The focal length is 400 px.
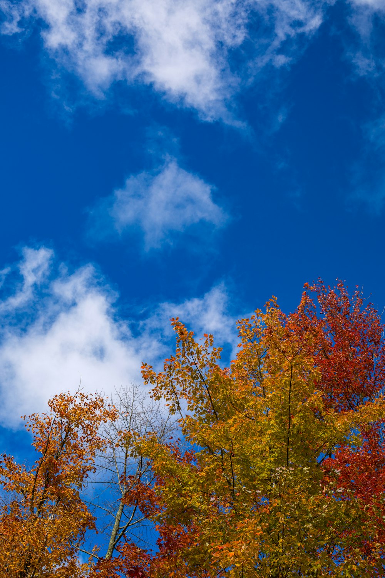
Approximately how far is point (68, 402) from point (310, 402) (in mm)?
9926

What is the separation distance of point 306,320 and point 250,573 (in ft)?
42.1

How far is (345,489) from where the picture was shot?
6535mm

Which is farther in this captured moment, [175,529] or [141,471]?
[141,471]

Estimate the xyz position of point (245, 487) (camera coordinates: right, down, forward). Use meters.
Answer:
(0.99, 3.70, 7.43)

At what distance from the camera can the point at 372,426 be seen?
11398 millimetres

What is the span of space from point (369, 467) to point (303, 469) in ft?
12.0

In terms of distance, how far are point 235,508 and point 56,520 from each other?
21.4ft

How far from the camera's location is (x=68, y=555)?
10.8m

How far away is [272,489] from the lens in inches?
259

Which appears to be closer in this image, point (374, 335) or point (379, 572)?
point (379, 572)

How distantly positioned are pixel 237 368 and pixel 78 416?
702cm

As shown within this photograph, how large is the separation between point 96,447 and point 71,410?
1.61 m

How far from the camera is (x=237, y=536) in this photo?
234 inches

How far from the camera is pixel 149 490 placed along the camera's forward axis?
594 inches

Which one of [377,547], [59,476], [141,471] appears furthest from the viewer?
[141,471]

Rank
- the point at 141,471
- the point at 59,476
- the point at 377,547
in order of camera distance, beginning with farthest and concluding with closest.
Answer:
the point at 141,471, the point at 59,476, the point at 377,547

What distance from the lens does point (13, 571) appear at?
33.3 feet

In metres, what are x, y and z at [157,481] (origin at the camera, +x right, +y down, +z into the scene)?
(-1.04, 5.66, 11.74)

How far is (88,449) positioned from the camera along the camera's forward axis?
46.9 feet

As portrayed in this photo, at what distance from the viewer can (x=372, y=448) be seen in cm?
1089

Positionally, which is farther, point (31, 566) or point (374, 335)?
point (374, 335)

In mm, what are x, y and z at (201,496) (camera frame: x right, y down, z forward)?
(167, 4005, 7676)
